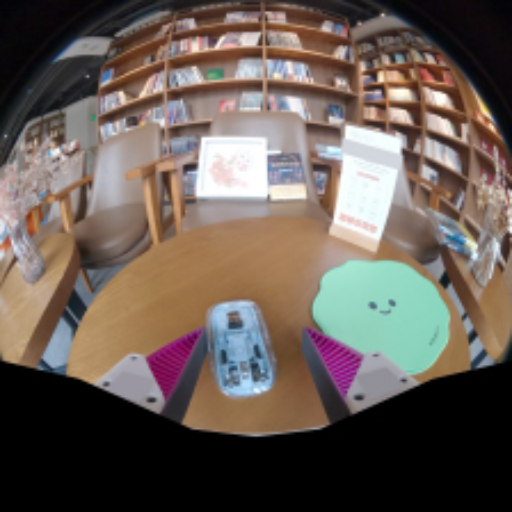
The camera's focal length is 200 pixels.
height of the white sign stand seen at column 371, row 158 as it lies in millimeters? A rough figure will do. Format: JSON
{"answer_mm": 210}
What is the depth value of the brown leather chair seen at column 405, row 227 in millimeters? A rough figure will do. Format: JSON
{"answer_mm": 656}
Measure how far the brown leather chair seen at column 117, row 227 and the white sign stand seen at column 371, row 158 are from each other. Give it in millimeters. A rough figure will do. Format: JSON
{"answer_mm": 819}
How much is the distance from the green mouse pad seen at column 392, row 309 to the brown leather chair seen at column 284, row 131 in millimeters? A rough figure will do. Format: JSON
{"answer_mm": 879}
